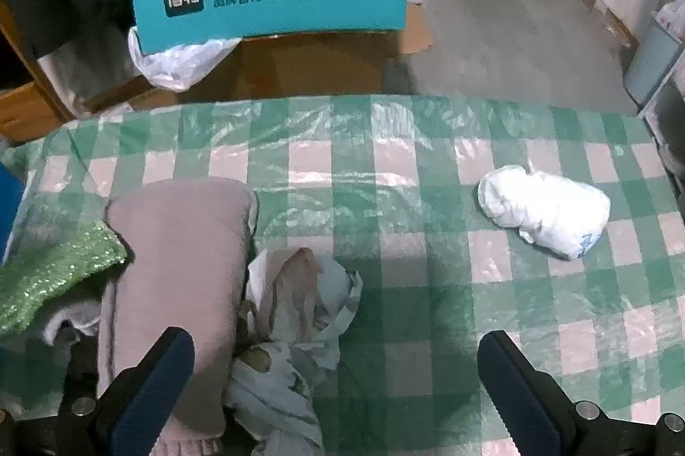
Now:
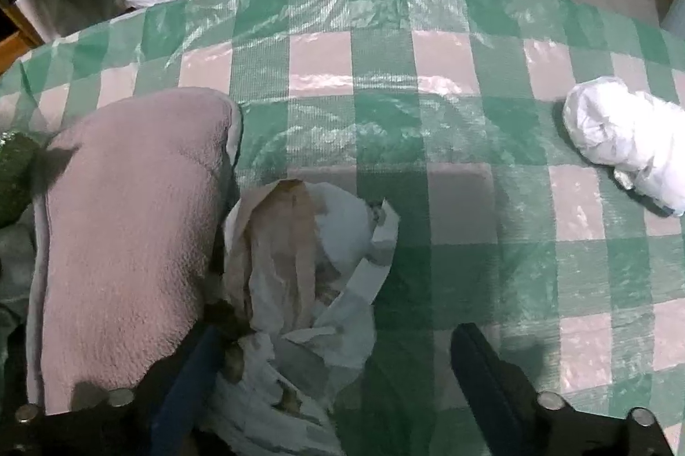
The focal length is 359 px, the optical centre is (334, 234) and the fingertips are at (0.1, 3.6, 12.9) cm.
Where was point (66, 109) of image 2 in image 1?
[115, 178]
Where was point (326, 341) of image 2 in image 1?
[318, 351]
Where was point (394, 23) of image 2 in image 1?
[361, 134]
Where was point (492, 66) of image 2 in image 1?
[429, 163]
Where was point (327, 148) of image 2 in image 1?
[314, 223]
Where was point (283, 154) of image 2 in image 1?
[284, 228]
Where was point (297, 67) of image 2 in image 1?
[294, 166]
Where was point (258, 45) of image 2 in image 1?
[267, 147]
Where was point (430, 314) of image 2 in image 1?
[382, 334]
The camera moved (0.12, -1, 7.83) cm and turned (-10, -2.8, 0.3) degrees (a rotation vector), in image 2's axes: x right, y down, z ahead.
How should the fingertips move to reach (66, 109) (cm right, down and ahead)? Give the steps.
In image 1: (115, 178)
Lens distortion: too large to triangulate
Depth by eye ≈ 16.5 cm
Right of the camera ≈ -16.5 cm
Down from the camera ≈ -7.7 cm
From the fingertips = (right, down, depth) - fingertips = (-16.5, -7.7, 16.5) - (0.1, 3.6, 12.9) = (-16.6, -11.3, 3.6) cm
Between the fingers? no
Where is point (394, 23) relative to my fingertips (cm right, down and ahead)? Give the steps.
In image 1: (361, 134)
Lens distortion: too large to triangulate
Depth by eye ≈ 15.2 cm
Right of the camera ≈ 2.9 cm
Down from the camera ≈ -10.3 cm
From the fingertips = (right, down, depth) - fingertips = (2.9, -10.3, 15.2) - (0.1, 3.6, 12.9) = (2.8, -13.9, 2.3) cm
Between the fingers? no
